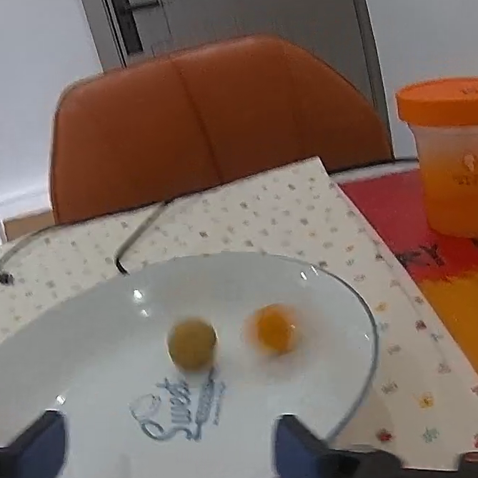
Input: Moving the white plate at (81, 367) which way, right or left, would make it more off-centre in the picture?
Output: Left.
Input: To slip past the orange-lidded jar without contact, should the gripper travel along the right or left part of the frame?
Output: Left.
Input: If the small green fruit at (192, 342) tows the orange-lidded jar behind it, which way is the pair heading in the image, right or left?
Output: Left.
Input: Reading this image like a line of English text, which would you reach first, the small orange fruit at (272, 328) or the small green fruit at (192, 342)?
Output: The small green fruit.
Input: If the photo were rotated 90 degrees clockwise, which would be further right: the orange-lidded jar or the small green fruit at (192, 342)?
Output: The orange-lidded jar.
